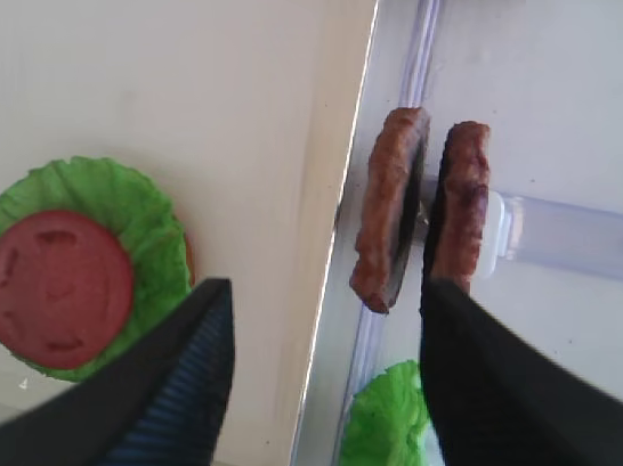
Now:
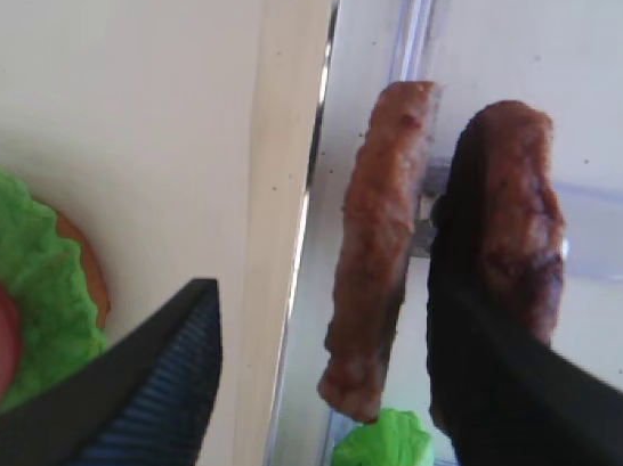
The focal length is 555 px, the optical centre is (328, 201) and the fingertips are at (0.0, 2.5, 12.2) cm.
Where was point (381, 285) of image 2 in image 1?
[389, 201]
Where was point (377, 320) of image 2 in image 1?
[386, 224]
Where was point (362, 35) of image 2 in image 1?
[380, 96]
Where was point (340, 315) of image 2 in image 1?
[364, 225]
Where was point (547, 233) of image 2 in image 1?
[479, 173]
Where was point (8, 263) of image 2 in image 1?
[133, 238]
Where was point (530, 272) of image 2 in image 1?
[468, 190]
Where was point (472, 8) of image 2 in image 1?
[451, 80]
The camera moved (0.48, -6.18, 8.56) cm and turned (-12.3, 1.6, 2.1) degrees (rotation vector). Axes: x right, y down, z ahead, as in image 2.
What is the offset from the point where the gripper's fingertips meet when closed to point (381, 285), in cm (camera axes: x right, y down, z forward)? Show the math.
In image 1: (389, 201)
Lens distortion: small
Without the rotation = (389, 201) rotated by (12.3, -1.6, -2.1) degrees = (372, 78)
Parallax in y = 78 − 285 = -207 px
Pixels from centre = 78 − 201 = -123 px
Depth = (focal length × move down − pixels from centre × move ahead) ÷ parallax = (555 × (-6.18) − (-123) × 8.56) ÷ (-207) = (-3429.9 − (-1052.88)) ÷ (-207) = -2377.02 ÷ (-207) = 11.5 cm
Right of the camera = (x − centre x) × depth ÷ focal length = (381 − 328) × 11.5 ÷ 555 = 1.1 cm
Down from the camera = (y − centre y) × depth ÷ focal length = (285 − 201) × 11.5 ÷ 555 = 1.7 cm
Offset = (right, down, depth) − fingertips = (1.1, 1.7, 11.5) − (0.0, 2.5, 12.2) = (1.1, -0.8, -0.7) cm
Would the fingertips close on that exact spot? yes
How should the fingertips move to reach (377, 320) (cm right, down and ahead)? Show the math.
In image 1: (386, 224)
Lens distortion: small
Without the rotation = (386, 224) rotated by (12.3, -1.6, -2.1) degrees = (370, 102)
Parallax in y = 102 − 320 = -218 px
Pixels from centre = 102 − 201 = -99 px
Depth = (focal length × move down − pixels from centre × move ahead) ÷ parallax = (555 × (-6.18) − (-99) × 8.56) ÷ (-218) = (-3429.9 − (-847.44)) ÷ (-218) = -2582.46 ÷ (-218) = 11.8 cm
Right of the camera = (x − centre x) × depth ÷ focal length = (377 − 328) × 11.8 ÷ 555 = 1.0 cm
Down from the camera = (y − centre y) × depth ÷ focal length = (320 − 201) × 11.8 ÷ 555 = 2.5 cm
Offset = (right, down, depth) − fingertips = (1.0, 2.5, 11.8) − (0.0, 2.5, 12.2) = (1.0, 0.0, -0.4) cm
Would the fingertips close on that exact spot? yes
